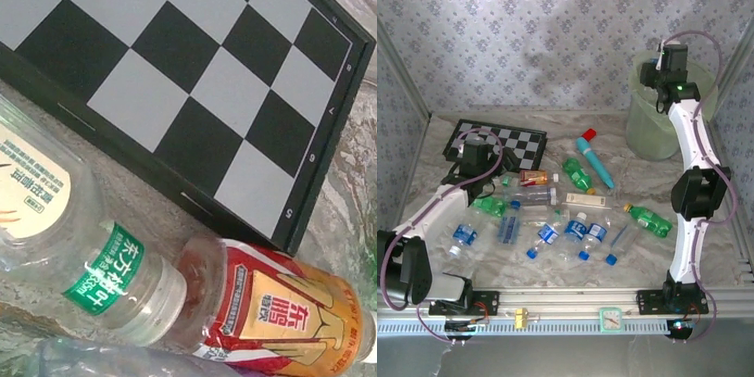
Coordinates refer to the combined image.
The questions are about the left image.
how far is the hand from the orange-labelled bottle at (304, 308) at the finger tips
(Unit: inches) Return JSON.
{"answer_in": 5.3}

